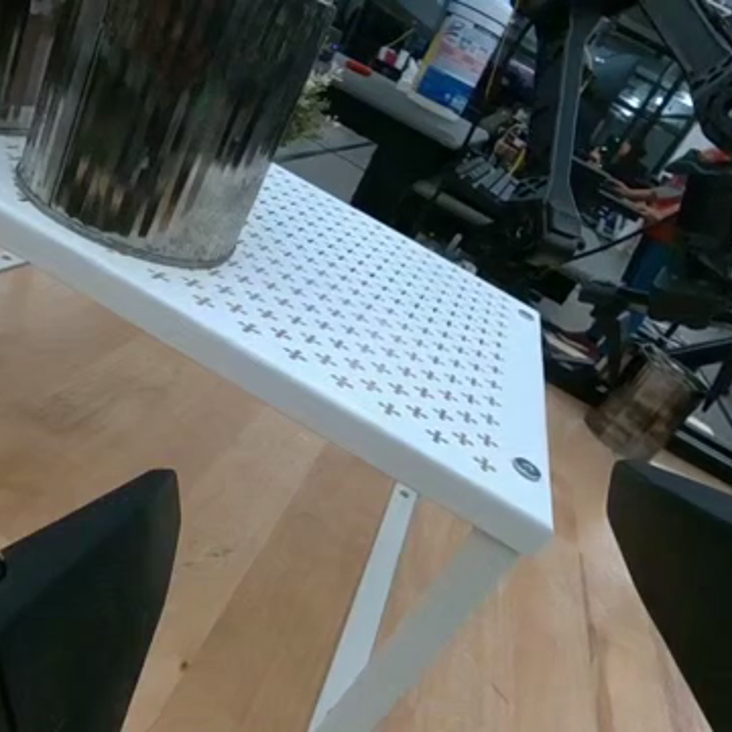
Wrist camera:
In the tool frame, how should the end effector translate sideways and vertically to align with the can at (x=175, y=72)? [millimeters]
You'd move 53 mm to the left and 71 mm up.

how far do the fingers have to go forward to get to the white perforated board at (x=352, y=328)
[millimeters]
Approximately 128 mm.

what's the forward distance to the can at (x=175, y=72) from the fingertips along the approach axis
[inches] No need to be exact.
About 4 in along the axis.

